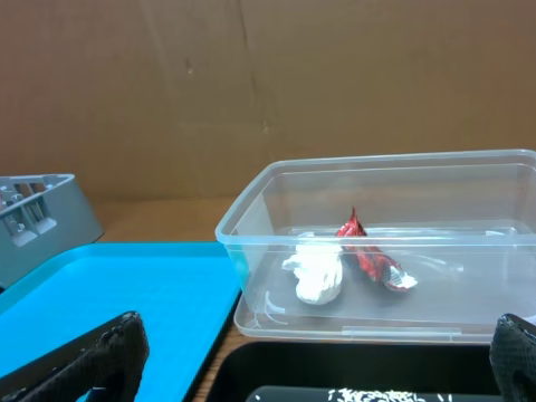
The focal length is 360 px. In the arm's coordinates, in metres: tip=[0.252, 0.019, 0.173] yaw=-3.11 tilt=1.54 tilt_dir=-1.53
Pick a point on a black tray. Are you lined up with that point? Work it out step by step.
Black tray: at (423, 369)
Going straight down, the gripper lands: below the picture
Offset right in the picture ≈ 0.059 m
Offset up in the picture ≈ 0.115 m
Picture right, in the arm's axes = (cos(yaw), sin(yaw)) = (cos(-3.11), sin(-3.11)) = (-1.000, -0.032)
Picture up, in the arm's axes = (-sin(yaw), cos(yaw)) = (0.032, -1.000)
Move = offset right · picture right + offset up · picture up = 0.059 · (-1.000, -0.032) + 0.115 · (0.032, -1.000) = (-0.055, -0.117) m
Goal = tip + move = (0.252, 0.019) + (-0.055, -0.117) = (0.197, -0.098) m
Length of the move = √((-0.055)² + (-0.117)²) = 0.129 m
Lined up (within 0.02 m)? 0.129 ≥ 0.02, so no
